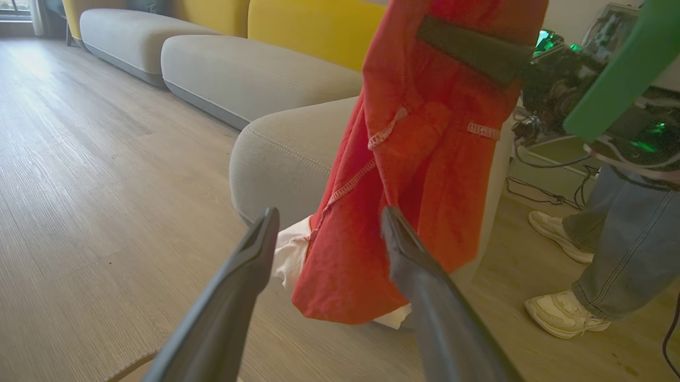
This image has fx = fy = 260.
Prompt: Does this frame include the hanging garment? Return a boolean.
Response: true

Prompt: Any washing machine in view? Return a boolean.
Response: false

Prompt: At which pixel can you see any seat, and how far away, in centimetres?
Response: column 286, row 154, 53 cm

Prompt: Could you tell me how far apart point column 305, row 29 and point column 529, row 299 really are in centimetres? No need to be exact. Number only.
Response: 161

